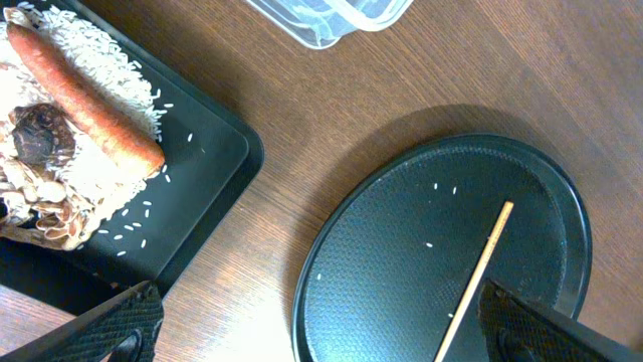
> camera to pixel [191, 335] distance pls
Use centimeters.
About 30.6 cm.
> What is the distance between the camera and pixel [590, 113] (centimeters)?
About 36.8 cm.
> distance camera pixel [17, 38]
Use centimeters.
About 20.9 cm.
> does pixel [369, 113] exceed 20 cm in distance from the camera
Yes.
